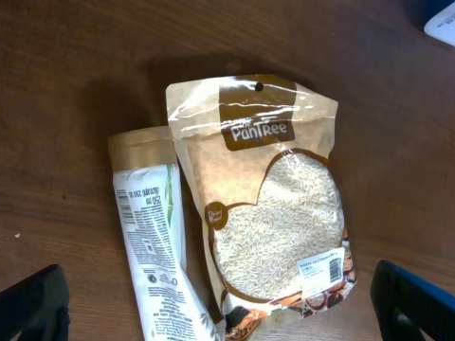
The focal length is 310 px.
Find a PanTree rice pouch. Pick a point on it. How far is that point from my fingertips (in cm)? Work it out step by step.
Where the fingertips would meet: pixel (218, 280), depth ≈ 9.5 cm
PanTree rice pouch: pixel (251, 122), depth ≈ 27.3 cm
Forward = object depth - fingertip depth = 27.3 - 9.5 = 17.8 cm
Right of the fingertips ≈ 2.8 cm
Down from the fingertips ≈ -7.7 cm
Total distance = √(forward² + right² + down²) = √(17.8² + 2.8² + (-7.7)²) = 19.6 cm
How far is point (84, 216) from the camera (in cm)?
24.3
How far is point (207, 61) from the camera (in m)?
0.28
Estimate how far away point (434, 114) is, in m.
0.36
